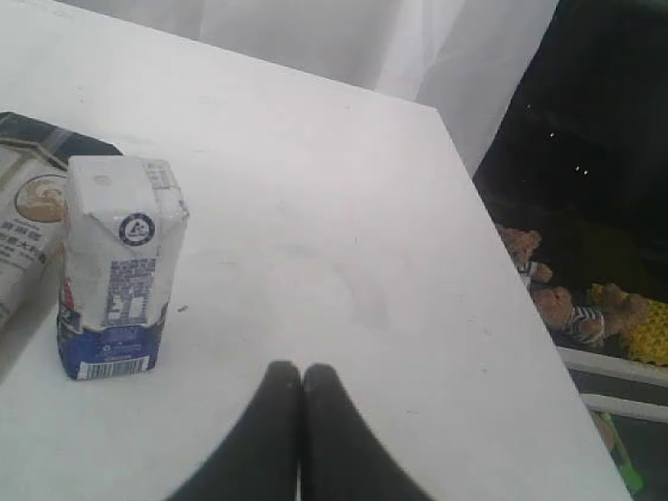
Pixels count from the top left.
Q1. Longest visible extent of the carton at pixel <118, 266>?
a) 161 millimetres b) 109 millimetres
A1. b

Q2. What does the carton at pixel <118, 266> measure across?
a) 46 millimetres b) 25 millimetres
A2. a

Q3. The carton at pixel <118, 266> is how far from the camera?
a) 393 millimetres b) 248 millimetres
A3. b

